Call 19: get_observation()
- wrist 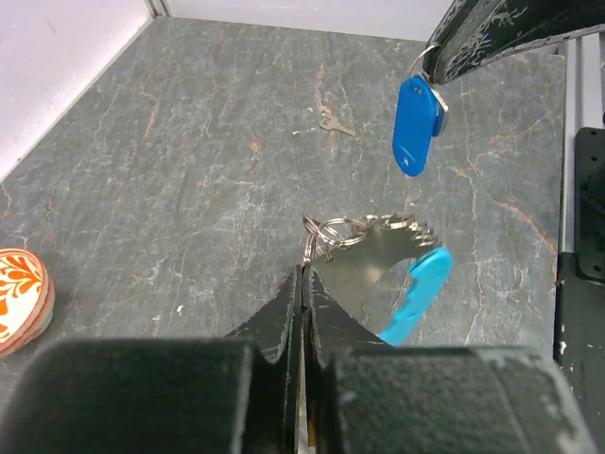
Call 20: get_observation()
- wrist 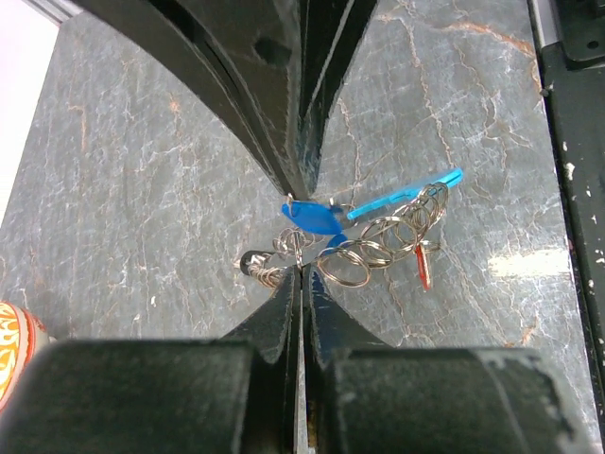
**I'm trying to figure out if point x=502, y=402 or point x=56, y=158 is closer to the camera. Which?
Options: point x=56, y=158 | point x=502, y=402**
point x=502, y=402

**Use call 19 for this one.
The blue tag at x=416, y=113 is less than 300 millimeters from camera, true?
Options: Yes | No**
Yes

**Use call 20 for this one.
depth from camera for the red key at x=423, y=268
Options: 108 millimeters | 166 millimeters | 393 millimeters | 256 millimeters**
256 millimeters

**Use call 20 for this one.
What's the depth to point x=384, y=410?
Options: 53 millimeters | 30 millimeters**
30 millimeters

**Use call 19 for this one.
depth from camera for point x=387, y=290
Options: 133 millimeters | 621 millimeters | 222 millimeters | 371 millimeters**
371 millimeters

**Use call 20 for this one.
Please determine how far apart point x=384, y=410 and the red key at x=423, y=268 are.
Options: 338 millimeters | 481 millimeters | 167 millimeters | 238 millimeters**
238 millimeters

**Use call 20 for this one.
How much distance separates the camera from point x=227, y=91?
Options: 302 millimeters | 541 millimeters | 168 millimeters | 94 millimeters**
94 millimeters

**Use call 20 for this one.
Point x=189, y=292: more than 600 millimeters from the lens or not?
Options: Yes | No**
No

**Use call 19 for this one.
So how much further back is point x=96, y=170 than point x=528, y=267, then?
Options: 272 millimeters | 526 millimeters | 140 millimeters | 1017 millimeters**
140 millimeters

